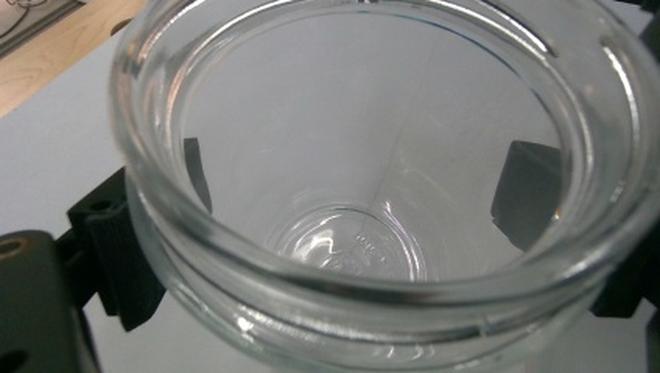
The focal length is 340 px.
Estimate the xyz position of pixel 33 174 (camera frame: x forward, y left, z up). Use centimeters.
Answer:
(24.3, 21.5, 0.9)

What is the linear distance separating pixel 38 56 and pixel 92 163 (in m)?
0.166

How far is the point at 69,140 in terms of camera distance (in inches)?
10.20

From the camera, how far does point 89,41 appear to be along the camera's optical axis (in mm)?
340

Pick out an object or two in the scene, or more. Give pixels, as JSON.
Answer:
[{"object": "jar", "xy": [351, 310]}]

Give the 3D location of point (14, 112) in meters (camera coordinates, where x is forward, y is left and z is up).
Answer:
(0.272, 0.255, 0.060)

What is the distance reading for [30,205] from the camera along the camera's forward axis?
0.229m

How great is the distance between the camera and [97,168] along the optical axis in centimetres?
24.7

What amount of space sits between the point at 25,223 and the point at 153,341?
126mm

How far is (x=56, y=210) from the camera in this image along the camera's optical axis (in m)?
0.228

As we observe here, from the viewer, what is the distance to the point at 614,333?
192 mm

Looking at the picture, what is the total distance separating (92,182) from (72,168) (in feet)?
0.075

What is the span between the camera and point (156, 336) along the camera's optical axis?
18.9 cm

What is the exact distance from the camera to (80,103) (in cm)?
27.9
